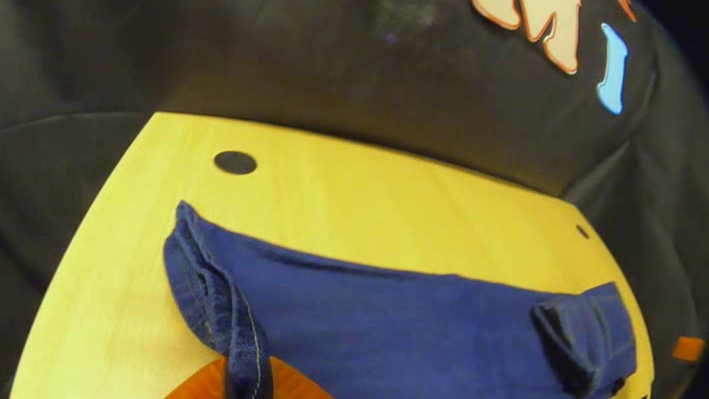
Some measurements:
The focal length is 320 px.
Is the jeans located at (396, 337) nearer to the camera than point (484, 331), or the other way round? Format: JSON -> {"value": "jeans located at (396, 337)"}
